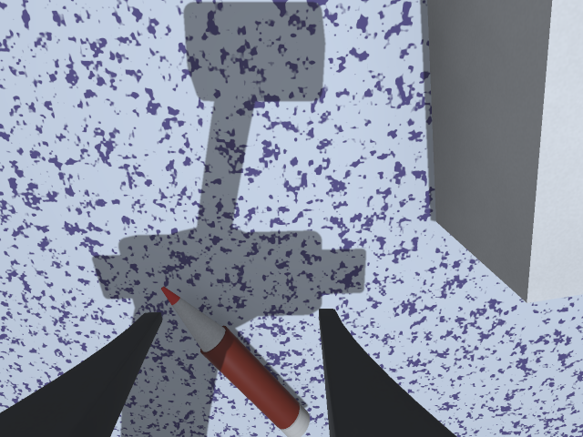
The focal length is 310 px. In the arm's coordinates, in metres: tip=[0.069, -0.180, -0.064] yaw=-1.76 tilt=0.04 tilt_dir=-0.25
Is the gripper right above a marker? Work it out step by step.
Marker: pixel (242, 369)
Spot straight below the gripper: (250, 269)
Offset right in the image: about -0.005 m
Offset up in the image: about -0.048 m
Image right, in the arm's axes = (cos(yaw), sin(yaw)) = (cos(-1.76), sin(-1.76)) = (-0.188, -0.982)
Image up, in the arm's axes = (-sin(yaw), cos(yaw)) = (0.982, -0.188)
Move = offset right * image right + offset up * image up = -0.005 * (-0.188, -0.982) + (-0.048) * (0.982, -0.188) = (-0.046, 0.014) m
New position = tip + move = (0.069, -0.180) + (-0.046, 0.014) = (0.023, -0.166) m
Distance to move = sqrt((-0.046)^2 + 0.014^2) = 0.048 m
Lined up (within 0.02 m)? 0.048 >= 0.02, so no
